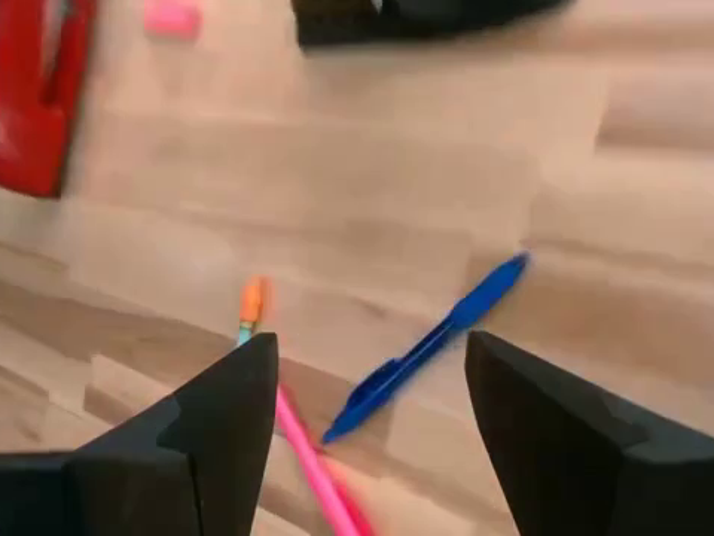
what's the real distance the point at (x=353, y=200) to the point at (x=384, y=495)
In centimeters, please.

15.2 centimeters

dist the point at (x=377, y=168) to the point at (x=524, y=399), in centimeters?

18.9 centimeters

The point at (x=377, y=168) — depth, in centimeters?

25.5 centimeters

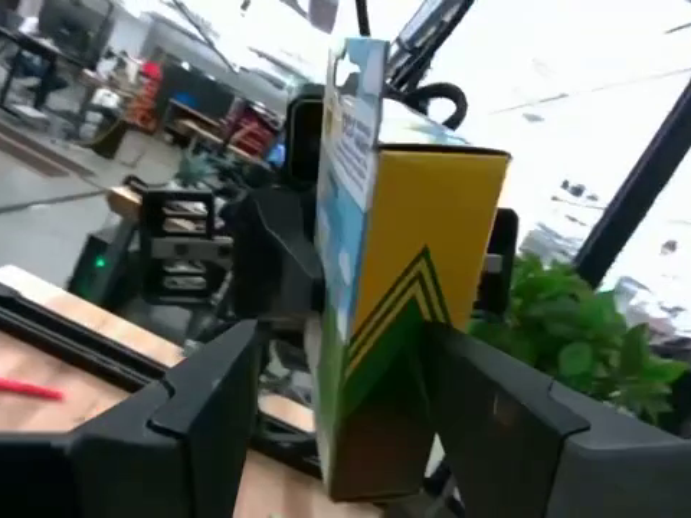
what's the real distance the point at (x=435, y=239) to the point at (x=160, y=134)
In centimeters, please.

569.4 centimeters

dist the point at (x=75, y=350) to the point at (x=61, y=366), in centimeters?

3.0 centimeters

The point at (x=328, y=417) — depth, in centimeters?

11.5 centimeters

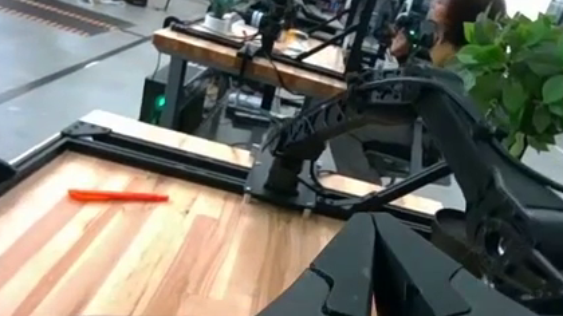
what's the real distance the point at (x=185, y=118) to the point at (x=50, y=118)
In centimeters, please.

104.2 centimeters

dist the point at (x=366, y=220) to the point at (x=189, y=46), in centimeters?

180.4 centimeters

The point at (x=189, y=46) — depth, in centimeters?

180.0 centimeters

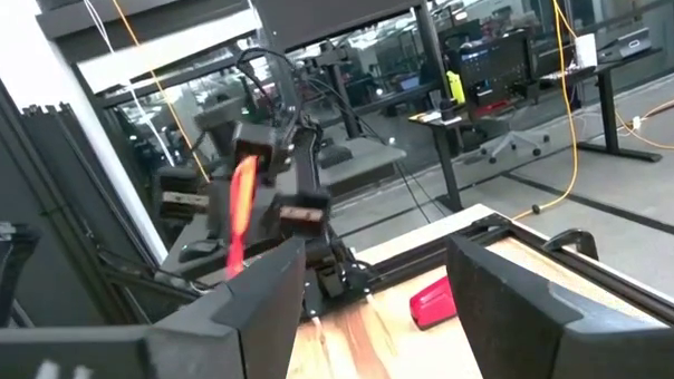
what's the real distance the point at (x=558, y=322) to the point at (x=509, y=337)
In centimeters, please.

1.6 centimeters

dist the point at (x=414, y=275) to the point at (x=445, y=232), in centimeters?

16.2 centimeters

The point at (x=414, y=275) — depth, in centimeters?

68.9 centimeters

